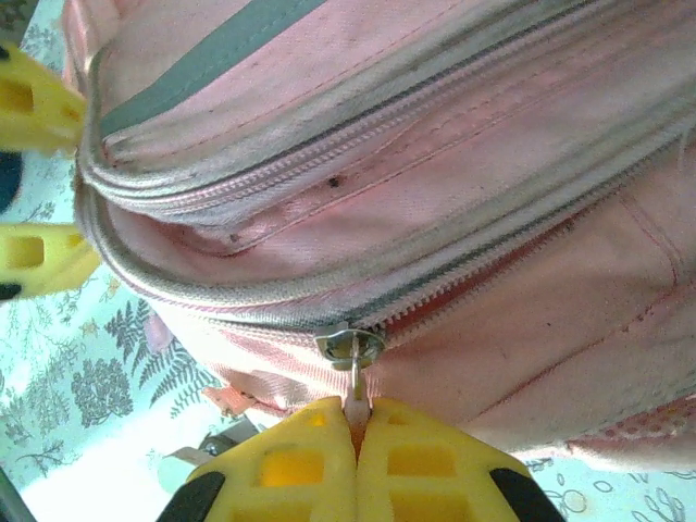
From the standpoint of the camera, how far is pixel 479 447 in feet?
0.225

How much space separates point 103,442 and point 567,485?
0.312 m

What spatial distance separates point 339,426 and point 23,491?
0.410 metres

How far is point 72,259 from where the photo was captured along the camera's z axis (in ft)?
0.475

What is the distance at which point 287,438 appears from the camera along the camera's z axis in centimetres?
7.3

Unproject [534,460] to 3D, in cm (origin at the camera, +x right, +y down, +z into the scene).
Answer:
(8.4, 9.1, 19.2)

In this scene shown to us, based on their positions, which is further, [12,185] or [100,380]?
[12,185]

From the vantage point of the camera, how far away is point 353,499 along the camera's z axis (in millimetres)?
57

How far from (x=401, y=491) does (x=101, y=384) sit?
34.1 cm

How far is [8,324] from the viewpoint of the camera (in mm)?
398

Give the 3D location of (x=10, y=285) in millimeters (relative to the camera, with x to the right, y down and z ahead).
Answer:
(-110, 8, 136)

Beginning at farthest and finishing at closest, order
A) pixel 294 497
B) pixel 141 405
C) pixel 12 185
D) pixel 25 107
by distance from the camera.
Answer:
pixel 12 185
pixel 141 405
pixel 25 107
pixel 294 497

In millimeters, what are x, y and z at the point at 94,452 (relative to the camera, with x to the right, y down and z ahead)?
(-195, 146, 318)

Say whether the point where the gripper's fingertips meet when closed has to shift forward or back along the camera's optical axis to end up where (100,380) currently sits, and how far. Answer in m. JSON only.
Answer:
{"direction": "forward", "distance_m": 0.235}

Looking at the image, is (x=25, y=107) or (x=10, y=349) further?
(x=10, y=349)

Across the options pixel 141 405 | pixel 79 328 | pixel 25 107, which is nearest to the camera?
pixel 25 107

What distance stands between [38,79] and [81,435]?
29.2 cm

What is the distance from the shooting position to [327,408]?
85 millimetres

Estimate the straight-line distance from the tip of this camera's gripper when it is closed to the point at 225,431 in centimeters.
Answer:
20.6

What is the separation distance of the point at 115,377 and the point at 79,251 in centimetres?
21.6

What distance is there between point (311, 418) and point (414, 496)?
0.091 feet

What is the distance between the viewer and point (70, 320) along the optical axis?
0.359 metres

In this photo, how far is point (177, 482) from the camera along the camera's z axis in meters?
0.229

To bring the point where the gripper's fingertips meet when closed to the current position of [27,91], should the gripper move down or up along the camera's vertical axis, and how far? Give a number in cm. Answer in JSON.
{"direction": "up", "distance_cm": 9.1}

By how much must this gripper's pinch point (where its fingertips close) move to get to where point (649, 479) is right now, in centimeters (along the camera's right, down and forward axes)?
(12.2, 5.5, 8.1)

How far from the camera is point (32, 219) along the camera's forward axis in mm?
411
